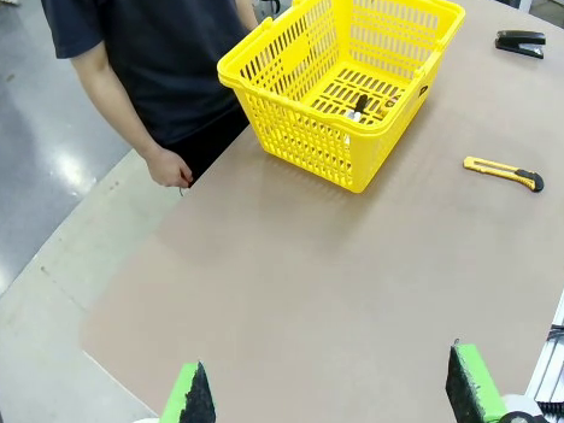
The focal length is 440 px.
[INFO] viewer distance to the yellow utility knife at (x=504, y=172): 26 inches
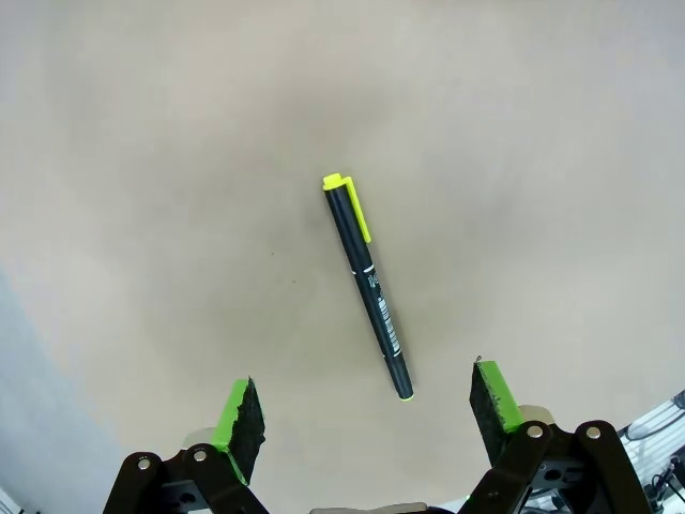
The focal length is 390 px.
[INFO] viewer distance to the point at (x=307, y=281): 8 inches
